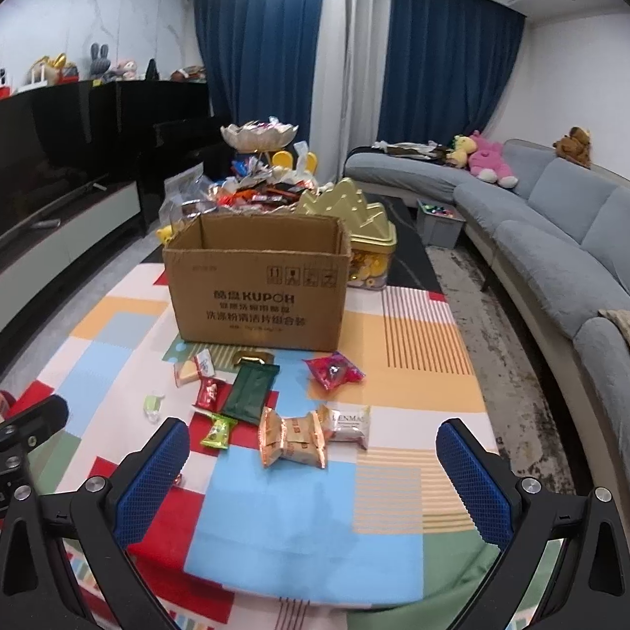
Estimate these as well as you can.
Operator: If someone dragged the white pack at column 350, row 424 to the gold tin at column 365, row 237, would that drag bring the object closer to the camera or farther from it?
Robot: farther
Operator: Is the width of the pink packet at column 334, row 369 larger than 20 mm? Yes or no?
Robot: yes
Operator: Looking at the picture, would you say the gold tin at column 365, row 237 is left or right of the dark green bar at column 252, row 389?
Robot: right
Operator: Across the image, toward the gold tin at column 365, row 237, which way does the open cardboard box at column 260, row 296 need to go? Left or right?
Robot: right
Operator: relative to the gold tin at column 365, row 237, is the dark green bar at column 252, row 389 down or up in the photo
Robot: down
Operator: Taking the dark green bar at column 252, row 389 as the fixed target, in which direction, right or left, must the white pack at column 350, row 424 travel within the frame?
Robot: left
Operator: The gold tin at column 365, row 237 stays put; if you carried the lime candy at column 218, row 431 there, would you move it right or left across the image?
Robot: right
